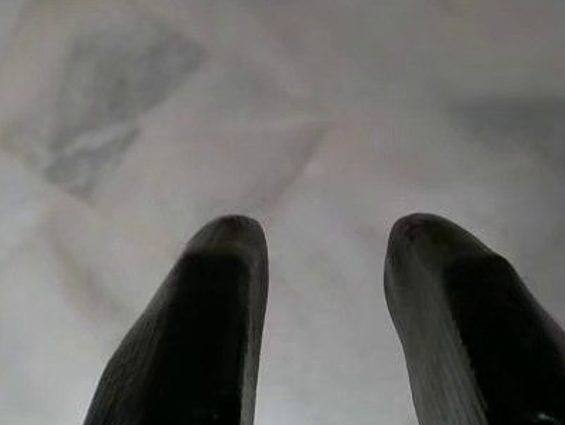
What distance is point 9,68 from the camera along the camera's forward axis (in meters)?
0.80

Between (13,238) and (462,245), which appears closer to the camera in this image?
(462,245)

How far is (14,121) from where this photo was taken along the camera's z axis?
0.80 metres

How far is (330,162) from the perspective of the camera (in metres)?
0.68

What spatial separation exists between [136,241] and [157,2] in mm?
321

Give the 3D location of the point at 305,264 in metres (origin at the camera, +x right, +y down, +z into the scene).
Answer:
(0.026, 0.060, 0.678)

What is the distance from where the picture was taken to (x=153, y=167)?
73.1 cm

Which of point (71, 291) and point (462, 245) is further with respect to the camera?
point (71, 291)

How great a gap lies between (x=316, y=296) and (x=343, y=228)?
85 mm

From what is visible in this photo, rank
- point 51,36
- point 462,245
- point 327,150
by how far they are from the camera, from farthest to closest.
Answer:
1. point 51,36
2. point 327,150
3. point 462,245

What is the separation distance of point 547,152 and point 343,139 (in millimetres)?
242

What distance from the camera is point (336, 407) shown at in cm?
66.3

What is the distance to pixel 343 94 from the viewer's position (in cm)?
69.3

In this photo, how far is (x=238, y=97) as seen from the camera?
0.71 meters

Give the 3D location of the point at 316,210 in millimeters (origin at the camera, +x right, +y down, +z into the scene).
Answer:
(40, -3, 679)

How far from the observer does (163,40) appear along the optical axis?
0.76 m

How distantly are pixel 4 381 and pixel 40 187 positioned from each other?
0.27 meters

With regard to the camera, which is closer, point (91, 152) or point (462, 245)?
point (462, 245)

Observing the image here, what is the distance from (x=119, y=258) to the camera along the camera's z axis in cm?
73.6

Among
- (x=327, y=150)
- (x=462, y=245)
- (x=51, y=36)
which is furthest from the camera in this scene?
(x=51, y=36)

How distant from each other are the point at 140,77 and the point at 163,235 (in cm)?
21.3

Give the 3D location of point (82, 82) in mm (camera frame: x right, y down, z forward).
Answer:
(-270, -175, 776)

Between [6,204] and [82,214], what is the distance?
0.400ft
